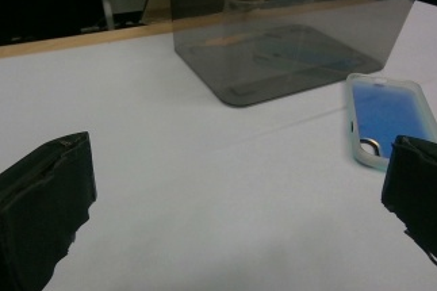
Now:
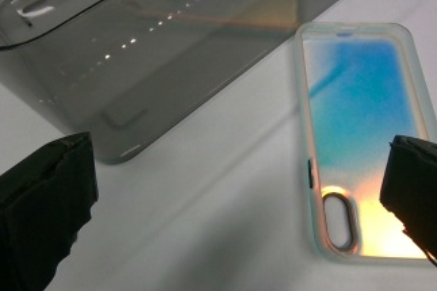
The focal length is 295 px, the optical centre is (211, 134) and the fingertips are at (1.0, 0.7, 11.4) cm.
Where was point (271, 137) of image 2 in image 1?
[328, 114]
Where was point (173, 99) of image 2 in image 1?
[270, 90]
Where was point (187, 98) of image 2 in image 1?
[278, 91]
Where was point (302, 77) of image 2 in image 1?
[349, 96]
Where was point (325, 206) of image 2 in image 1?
[361, 144]
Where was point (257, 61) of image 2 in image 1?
[321, 85]
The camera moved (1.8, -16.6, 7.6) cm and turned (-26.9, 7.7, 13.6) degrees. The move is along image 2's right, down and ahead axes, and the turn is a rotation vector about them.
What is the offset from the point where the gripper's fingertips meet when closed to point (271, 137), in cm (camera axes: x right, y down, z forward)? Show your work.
Match in image 1: (328, 114)
Lens distortion: small
With the camera's turn undone = (328, 114) rotated by (26.9, -7.7, -13.6) degrees = (273, -64)
Parallax in y = -64 - 137 = -201 px
Pixels from centre = -64 - 134 = -198 px
Depth = (focal length * move down - pixels from centre * move ahead) / parallax = (295 * (-16.6) - (-198) * 7.6) / (-201) = (-4897 - (-1504.8)) / (-201) = -3392.2 / (-201) = 16.9 cm
Right of the camera = (x - centre x) * depth / focal length = (271 - 211) * 16.9 / 295 = 3.4 cm
Down from the camera = (y - centre y) * depth / focal length = (137 - 134) * 16.9 / 295 = 0.2 cm
Offset = (right, down, depth) - fingertips = (3.4, 0.2, 16.9) - (1.0, 0.7, 11.4) = (2.4, -0.5, 5.5) cm
Is that point where the fingertips would close? no
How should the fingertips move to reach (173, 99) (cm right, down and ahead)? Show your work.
Match in image 1: (270, 90)
Lens distortion: small
With the camera's turn undone = (270, 90) rotated by (26.9, -7.7, -13.6) degrees = (204, -84)
Parallax in y = -84 - 99 = -183 px
Pixels from centre = -84 - 134 = -218 px
Depth = (focal length * move down - pixels from centre * move ahead) / parallax = (295 * (-16.6) - (-218) * 7.6) / (-183) = (-4897 - (-1656.8)) / (-183) = -3240.2 / (-183) = 17.7 cm
Right of the camera = (x - centre x) * depth / focal length = (173 - 211) * 17.7 / 295 = -2.3 cm
Down from the camera = (y - centre y) * depth / focal length = (99 - 134) * 17.7 / 295 = -2.1 cm
Offset = (right, down, depth) - fingertips = (-2.3, -2.1, 17.7) - (1.0, 0.7, 11.4) = (-3.3, -2.8, 6.3) cm
Is that point where the fingertips would close? no
